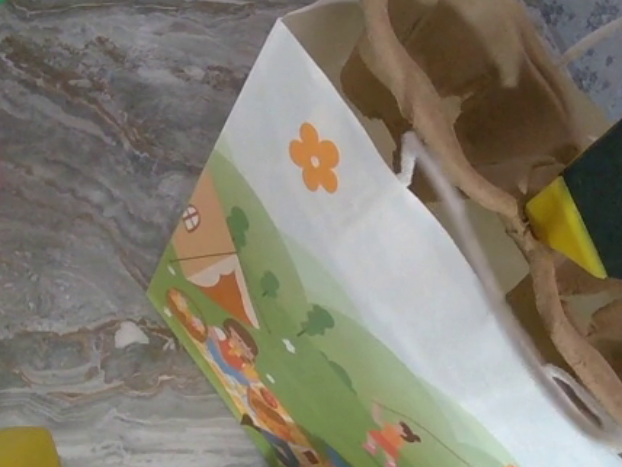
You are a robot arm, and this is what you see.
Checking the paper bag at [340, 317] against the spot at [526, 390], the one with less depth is the spot at [526, 390].
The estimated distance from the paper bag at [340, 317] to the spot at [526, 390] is three inches.
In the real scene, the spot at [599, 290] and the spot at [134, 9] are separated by seventeen inches, point to point.
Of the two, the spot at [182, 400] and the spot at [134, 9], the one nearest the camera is the spot at [182, 400].
